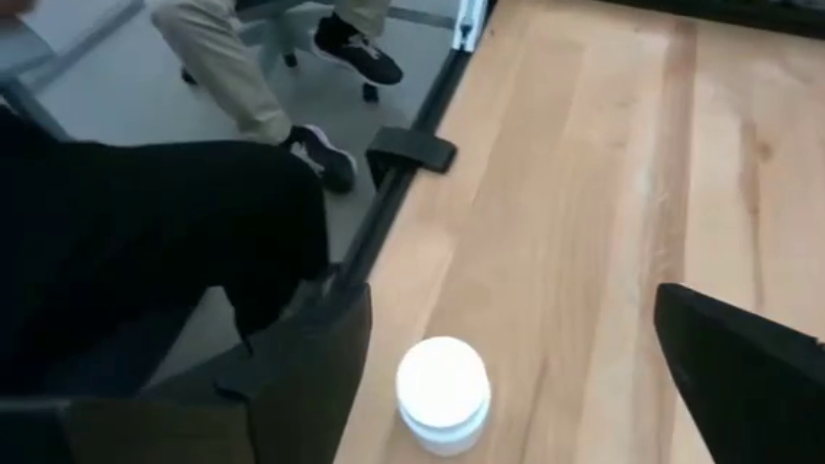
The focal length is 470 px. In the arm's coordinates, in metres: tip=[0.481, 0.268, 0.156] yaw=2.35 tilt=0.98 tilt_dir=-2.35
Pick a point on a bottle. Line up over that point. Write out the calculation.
Bottle: pixel (441, 390)
Spot straight below the gripper: (495, 435)
Error right in the image ~ -0.022 m
Error up in the image ~ 0.002 m
Image right, in the arm's axes = (cos(yaw), sin(yaw)) = (cos(2.35), sin(2.35)) = (-0.703, 0.711)
Image up, in the arm's axes = (-sin(yaw), cos(yaw)) = (-0.711, -0.703)
Move = error right * image right + error up * image up = -0.022 * (-0.703, 0.711) + 0.002 * (-0.711, -0.703) = (0.014, -0.017) m
Goal = tip + move = (0.481, 0.268) + (0.014, -0.017) = (0.495, 0.251) m
Length of the move = sqrt(0.014**2 + (-0.017)**2) = 0.022 m
Lined up before the move (within 0.02 m)? 0.022 >= 0.02, so no
